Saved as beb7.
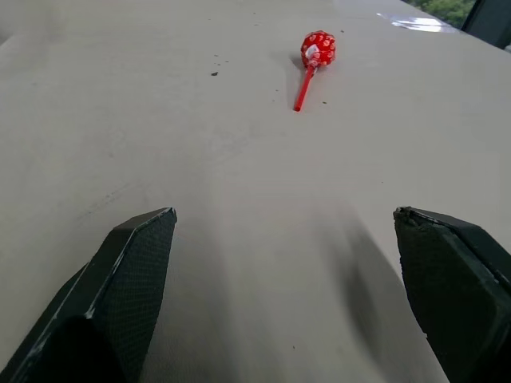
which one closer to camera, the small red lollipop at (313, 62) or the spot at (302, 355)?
the spot at (302, 355)
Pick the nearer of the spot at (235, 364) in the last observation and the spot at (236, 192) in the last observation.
the spot at (235, 364) in the last observation
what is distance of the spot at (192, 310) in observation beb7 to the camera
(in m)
approximately 0.092 meters
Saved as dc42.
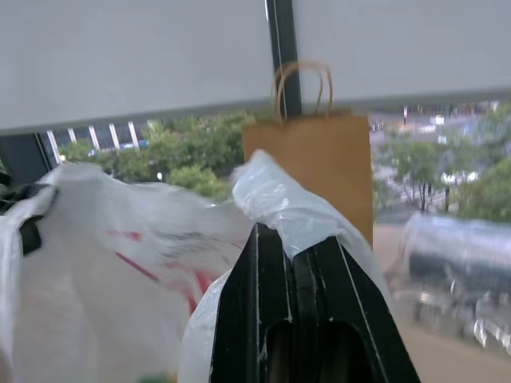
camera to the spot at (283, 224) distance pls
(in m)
approximately 0.079 meters
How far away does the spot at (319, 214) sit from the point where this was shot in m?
approximately 0.081 meters
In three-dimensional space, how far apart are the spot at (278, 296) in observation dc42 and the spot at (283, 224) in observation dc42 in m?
approximately 0.021 meters
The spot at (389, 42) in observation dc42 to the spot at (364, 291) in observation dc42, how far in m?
approximately 0.657 meters
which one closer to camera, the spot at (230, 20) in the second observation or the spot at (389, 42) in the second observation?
the spot at (389, 42) in the second observation
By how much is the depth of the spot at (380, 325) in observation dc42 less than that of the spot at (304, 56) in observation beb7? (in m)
0.141 meters
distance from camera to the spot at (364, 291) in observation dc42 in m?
approximately 0.064 meters
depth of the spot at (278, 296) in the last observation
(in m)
approximately 0.062 meters
